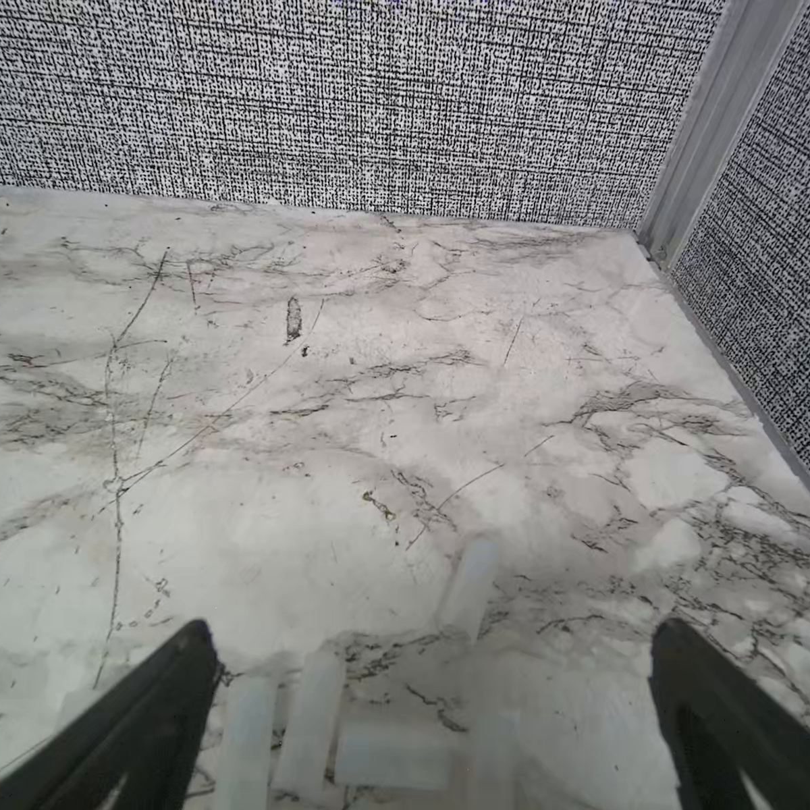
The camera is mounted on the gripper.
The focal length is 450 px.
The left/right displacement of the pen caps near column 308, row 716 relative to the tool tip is 46 mm left.
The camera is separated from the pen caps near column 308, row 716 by 155 mm.
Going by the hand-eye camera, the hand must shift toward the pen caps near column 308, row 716 down.
